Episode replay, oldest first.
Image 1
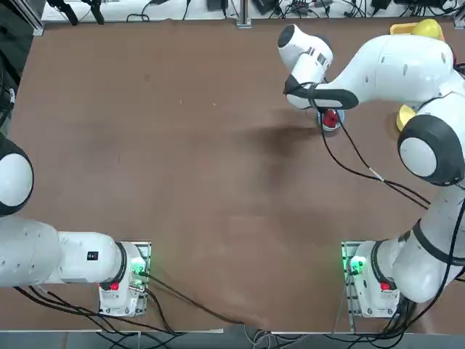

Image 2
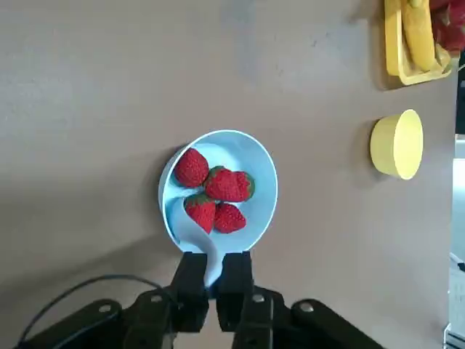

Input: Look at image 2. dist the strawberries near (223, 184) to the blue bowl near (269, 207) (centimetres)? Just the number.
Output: 6.0
